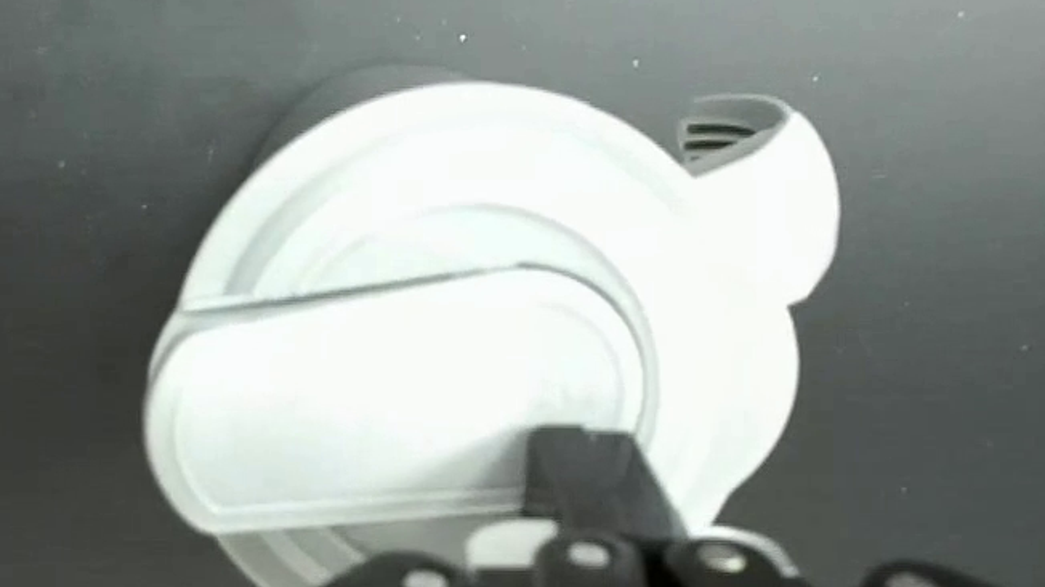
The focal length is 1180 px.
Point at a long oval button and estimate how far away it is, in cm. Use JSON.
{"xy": [372, 395], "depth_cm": 17.0}
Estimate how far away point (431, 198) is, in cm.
16.9
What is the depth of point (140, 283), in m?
0.40
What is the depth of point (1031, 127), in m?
0.40
